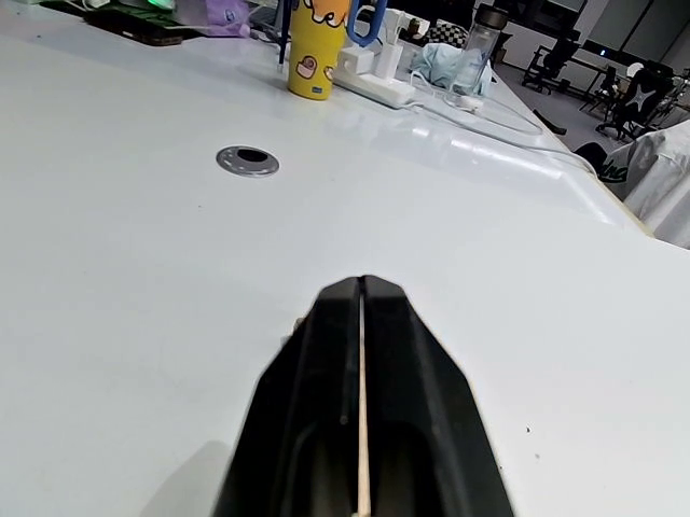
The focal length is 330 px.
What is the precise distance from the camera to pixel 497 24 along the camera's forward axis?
2.218 ft

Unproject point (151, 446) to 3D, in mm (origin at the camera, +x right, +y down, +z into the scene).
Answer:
(-82, 71, 135)

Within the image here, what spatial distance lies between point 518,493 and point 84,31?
0.763 m

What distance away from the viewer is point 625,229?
45.5cm

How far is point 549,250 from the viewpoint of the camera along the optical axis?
0.349 meters

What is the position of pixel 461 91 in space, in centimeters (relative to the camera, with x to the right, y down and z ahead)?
(25.9, -43.1, 77.1)

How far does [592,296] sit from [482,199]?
0.160m

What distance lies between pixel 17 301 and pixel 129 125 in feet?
0.745

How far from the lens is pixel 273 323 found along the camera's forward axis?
193mm

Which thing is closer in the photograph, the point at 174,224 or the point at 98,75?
the point at 174,224

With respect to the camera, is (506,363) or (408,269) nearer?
(506,363)

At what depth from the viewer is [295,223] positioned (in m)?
0.270

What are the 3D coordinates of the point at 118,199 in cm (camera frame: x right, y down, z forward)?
(-16.9, -5.4, 23.7)

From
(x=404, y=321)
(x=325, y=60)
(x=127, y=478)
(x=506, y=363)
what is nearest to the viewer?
(x=404, y=321)

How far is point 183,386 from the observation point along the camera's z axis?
0.506 ft

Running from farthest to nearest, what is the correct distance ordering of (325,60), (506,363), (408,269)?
(325,60)
(408,269)
(506,363)

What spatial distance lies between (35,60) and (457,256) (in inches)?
20.86

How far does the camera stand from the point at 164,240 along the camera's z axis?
21.9 centimetres

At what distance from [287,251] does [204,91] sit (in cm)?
32.9

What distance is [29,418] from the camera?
0.130 m

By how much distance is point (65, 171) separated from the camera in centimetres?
24.5

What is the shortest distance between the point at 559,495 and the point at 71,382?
236mm

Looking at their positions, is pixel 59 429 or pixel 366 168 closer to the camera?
pixel 59 429
